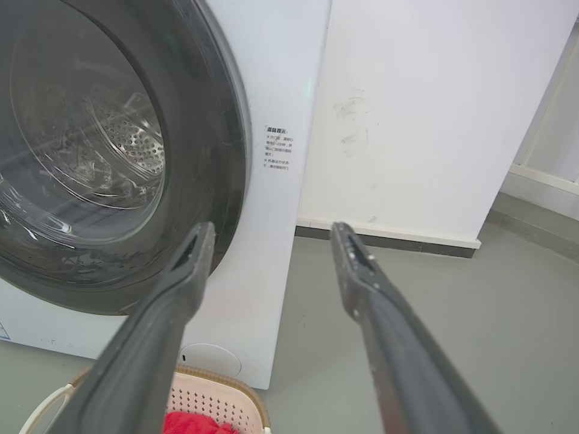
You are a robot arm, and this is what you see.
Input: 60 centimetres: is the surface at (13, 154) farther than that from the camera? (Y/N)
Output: N
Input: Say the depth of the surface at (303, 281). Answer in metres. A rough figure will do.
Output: 0.90 metres
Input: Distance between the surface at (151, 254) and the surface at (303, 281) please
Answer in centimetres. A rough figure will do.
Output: 59 centimetres
